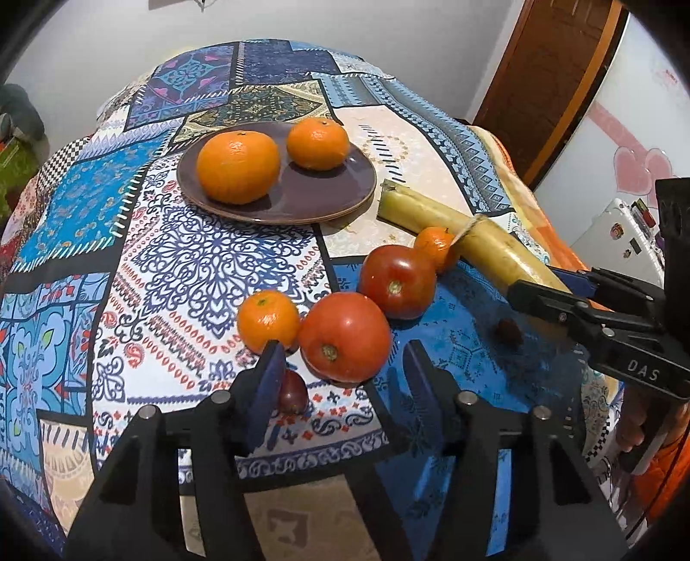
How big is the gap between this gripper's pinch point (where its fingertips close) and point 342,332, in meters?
0.016

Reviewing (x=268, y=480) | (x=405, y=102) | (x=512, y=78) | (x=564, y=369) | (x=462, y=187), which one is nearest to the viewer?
(x=268, y=480)

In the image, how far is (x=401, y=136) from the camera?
0.296 m

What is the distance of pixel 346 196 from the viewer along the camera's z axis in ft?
0.751

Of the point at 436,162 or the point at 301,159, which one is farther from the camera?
the point at 436,162

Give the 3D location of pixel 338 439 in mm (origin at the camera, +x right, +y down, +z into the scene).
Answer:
(-4, 77, 111)

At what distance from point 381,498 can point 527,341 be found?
16.7 centimetres

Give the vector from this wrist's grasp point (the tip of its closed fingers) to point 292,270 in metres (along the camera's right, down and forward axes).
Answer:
(-0.036, -0.040, 0.047)

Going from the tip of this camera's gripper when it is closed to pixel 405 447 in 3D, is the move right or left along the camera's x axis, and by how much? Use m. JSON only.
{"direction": "right", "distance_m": 0.030}

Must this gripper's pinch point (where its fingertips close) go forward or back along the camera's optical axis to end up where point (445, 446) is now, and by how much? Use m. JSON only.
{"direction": "back", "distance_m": 0.069}

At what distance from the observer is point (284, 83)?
0.382m

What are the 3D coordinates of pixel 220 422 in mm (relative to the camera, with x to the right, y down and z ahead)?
(-36, 42, 62)

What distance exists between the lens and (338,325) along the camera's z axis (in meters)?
0.119

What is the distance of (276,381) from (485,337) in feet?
0.497

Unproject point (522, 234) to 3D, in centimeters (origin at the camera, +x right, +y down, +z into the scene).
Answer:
(19.4, -4.8, 24.4)

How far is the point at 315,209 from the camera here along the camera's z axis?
0.677ft

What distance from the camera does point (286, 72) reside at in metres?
0.389

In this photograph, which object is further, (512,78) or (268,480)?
(512,78)

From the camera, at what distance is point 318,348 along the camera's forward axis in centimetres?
12.3

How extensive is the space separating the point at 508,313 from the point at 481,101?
229.2cm

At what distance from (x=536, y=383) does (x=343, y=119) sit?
394mm

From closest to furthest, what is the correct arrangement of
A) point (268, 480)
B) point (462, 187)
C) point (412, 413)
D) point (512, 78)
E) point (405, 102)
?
1. point (268, 480)
2. point (412, 413)
3. point (462, 187)
4. point (405, 102)
5. point (512, 78)

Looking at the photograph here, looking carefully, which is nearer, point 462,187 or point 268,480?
point 268,480

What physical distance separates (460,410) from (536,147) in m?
2.055

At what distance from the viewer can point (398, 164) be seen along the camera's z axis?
27.6cm

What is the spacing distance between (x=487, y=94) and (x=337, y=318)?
2370mm

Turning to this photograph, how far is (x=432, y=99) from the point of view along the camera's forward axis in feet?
5.222
